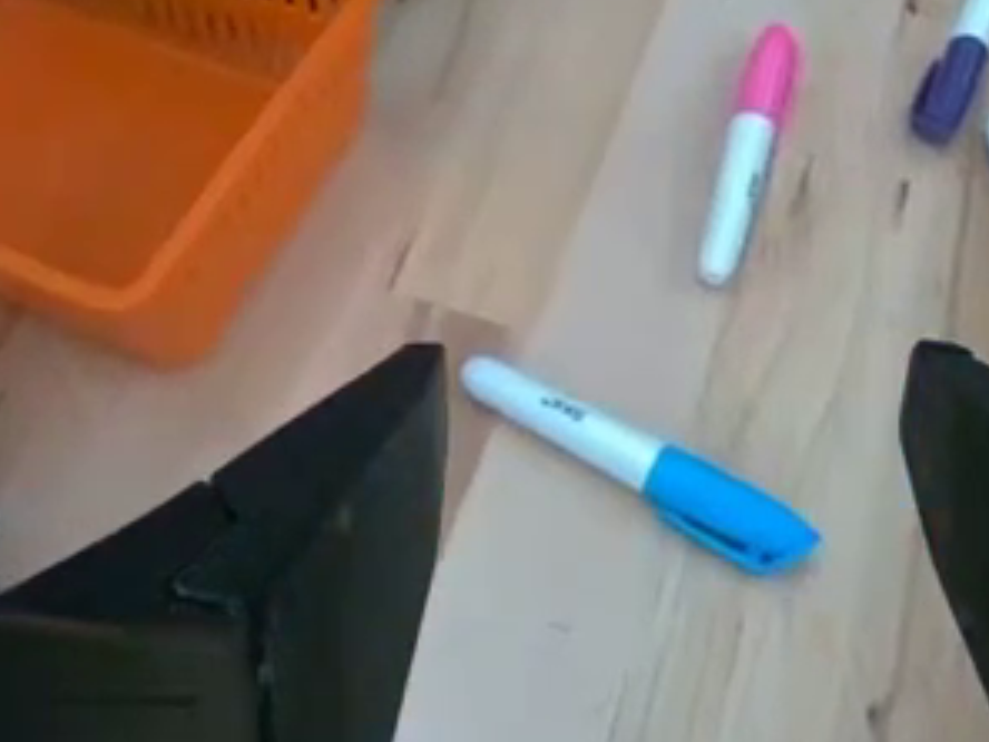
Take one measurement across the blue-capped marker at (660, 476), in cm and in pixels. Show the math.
Physical span ≈ 8.7 cm
Edges: (465, 363), (803, 560)
Span in pixels = √((803 - 465)² + (560 - 363)²) = 391 px
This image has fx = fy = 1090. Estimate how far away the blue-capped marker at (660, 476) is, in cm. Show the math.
Depth = focal length · physical span / span in pixels = 1090 · 8.7 / 391 = 24.3 cm
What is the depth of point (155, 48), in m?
0.32
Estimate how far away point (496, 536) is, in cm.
24.0
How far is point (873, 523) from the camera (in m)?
0.24
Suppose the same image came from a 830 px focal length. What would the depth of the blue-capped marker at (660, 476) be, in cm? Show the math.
Depth = focal length · physical span / span in pixels = 830 · 8.7 / 391 = 18.5 cm
